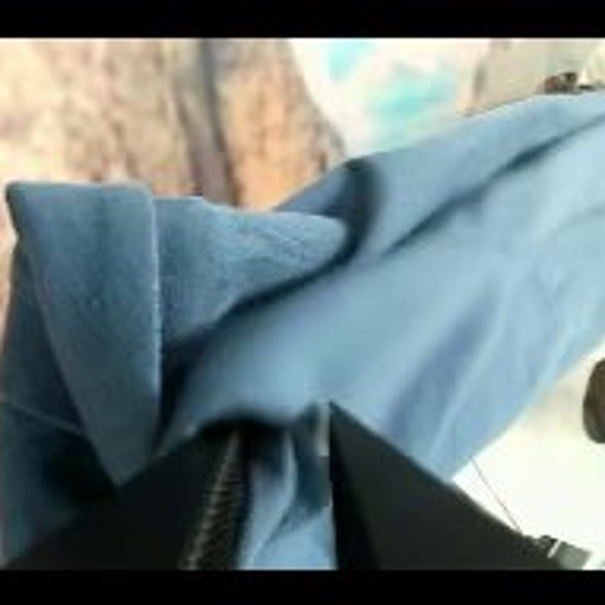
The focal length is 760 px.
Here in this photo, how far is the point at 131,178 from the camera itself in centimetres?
23.3

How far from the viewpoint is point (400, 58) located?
13.02 inches

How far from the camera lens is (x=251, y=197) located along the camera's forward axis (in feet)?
0.90

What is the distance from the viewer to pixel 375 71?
31.9 cm

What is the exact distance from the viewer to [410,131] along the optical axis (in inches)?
13.68

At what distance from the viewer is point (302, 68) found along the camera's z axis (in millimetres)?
284

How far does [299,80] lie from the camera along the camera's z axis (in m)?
0.28

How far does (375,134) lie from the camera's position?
0.33 metres

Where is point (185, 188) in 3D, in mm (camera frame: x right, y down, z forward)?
(-39, -38, 250)

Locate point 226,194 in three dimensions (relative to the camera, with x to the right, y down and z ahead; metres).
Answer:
(-0.026, -0.038, 0.265)

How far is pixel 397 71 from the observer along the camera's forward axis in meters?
0.33
